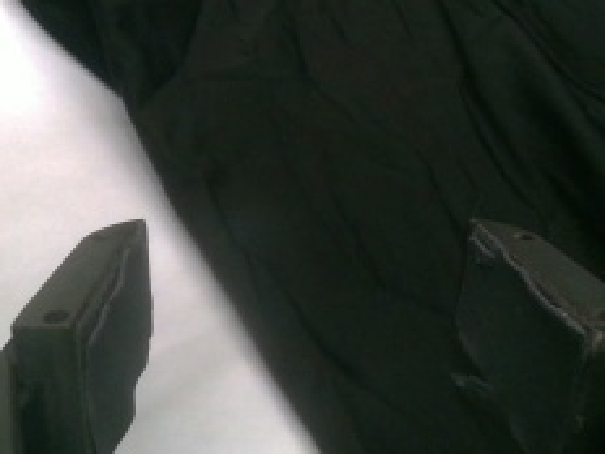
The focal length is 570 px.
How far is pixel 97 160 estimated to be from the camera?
0.15 m

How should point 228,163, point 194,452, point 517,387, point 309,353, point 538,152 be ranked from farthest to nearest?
point 538,152, point 228,163, point 309,353, point 194,452, point 517,387

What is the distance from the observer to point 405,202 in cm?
18.3

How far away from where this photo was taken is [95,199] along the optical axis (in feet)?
0.49

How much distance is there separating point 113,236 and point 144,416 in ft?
0.17

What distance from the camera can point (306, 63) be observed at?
8.12 inches

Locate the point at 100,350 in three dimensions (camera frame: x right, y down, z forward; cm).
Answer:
(-2.7, 1.6, 7.2)

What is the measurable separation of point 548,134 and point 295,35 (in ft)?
0.34

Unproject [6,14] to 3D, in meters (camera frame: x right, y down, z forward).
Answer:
(-0.096, -0.069, 0.174)

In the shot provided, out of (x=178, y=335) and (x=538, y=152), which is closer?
(x=178, y=335)

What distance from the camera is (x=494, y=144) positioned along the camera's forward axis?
216 millimetres

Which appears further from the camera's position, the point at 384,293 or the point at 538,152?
the point at 538,152

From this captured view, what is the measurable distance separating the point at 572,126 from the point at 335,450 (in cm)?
16.2

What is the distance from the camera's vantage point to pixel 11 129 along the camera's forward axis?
0.15m

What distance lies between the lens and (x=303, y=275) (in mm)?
157

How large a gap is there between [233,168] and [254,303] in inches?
1.75

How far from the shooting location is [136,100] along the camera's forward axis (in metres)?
0.17

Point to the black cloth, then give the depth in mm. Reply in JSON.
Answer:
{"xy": [376, 110], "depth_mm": 204}
